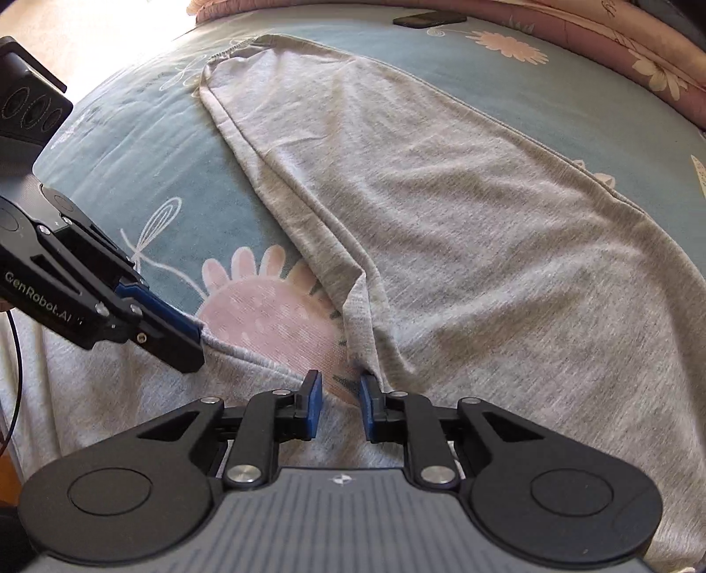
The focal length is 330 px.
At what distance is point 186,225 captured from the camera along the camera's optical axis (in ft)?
0.776

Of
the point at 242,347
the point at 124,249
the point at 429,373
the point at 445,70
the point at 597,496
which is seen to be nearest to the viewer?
the point at 597,496

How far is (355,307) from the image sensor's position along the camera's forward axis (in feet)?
0.539

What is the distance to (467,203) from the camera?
0.215 meters

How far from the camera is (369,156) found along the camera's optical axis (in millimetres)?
248

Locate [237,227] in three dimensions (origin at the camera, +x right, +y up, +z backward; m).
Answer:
(-0.079, 0.057, -0.229)

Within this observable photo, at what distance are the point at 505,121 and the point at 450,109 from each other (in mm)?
57

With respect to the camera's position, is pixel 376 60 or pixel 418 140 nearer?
pixel 418 140

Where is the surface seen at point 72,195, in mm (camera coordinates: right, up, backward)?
(-363, 148, -307)

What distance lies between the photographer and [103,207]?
0.272 metres

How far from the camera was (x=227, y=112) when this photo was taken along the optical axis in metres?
0.308

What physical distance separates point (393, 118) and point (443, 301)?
19.5 centimetres

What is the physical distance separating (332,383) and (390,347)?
0.037 m

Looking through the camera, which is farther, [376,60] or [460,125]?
[376,60]

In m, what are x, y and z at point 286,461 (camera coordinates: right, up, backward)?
(-0.028, -0.076, -0.146)

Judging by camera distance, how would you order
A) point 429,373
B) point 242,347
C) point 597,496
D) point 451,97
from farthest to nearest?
point 451,97, point 242,347, point 429,373, point 597,496

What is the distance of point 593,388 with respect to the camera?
14.1cm

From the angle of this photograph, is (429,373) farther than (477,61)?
No

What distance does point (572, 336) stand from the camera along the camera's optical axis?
0.159 m

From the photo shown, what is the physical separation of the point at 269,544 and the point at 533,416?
0.499ft

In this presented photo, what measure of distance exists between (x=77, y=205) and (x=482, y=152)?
1.457 feet

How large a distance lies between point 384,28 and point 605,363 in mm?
601

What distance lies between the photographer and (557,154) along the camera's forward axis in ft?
0.735
